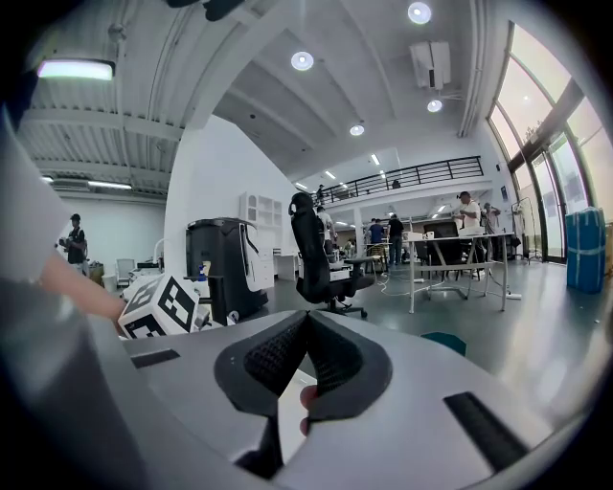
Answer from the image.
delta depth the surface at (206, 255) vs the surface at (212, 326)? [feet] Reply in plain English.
3.4 ft.
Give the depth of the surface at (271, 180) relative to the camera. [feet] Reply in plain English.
Around 12.0 ft.
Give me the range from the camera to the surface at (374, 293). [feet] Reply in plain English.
About 6.5 ft.
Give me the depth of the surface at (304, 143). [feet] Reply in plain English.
21.4 ft, roughly.
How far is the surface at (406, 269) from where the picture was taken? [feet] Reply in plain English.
Roughly 11.3 ft from the viewpoint.
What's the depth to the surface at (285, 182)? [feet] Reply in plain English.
Around 13.5 ft.
